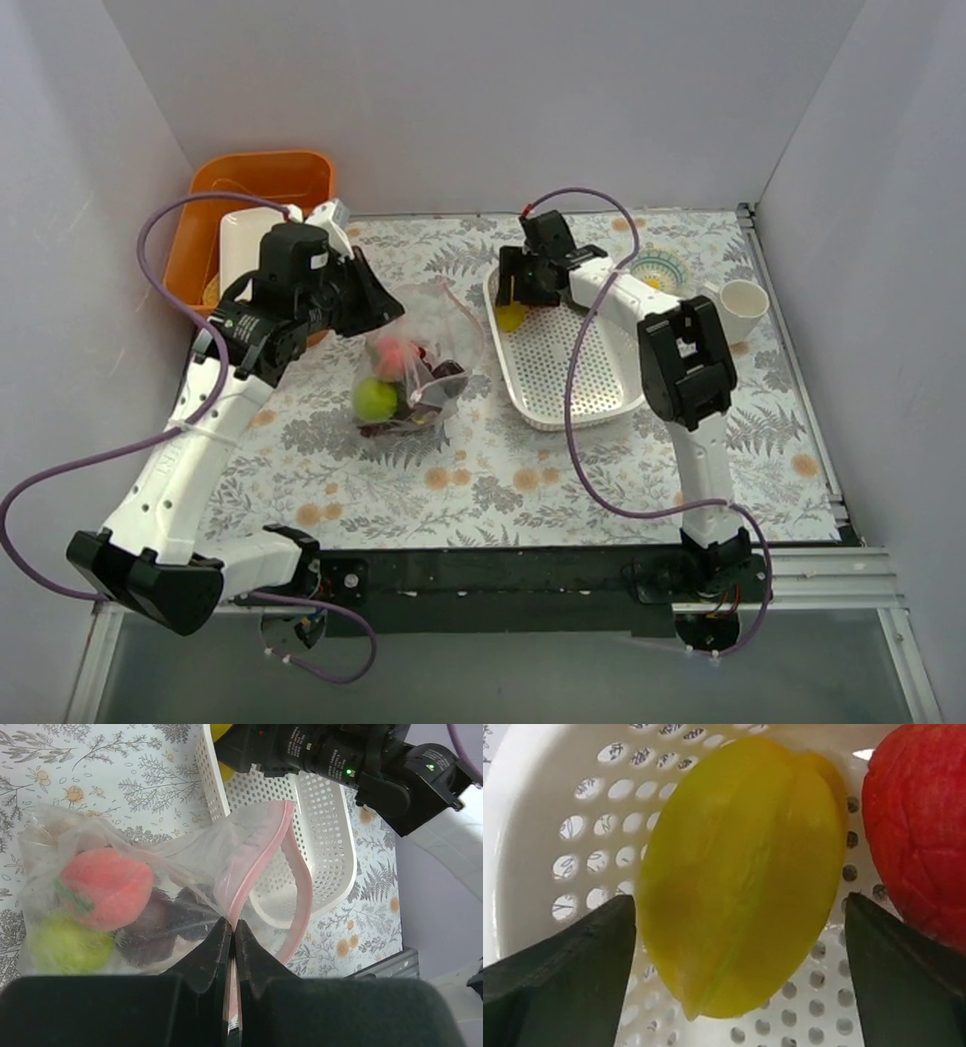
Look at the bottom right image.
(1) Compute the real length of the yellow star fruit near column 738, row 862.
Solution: 3.4 inches
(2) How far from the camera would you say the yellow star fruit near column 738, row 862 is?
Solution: 5.1 inches
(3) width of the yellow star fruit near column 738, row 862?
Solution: 2.2 inches
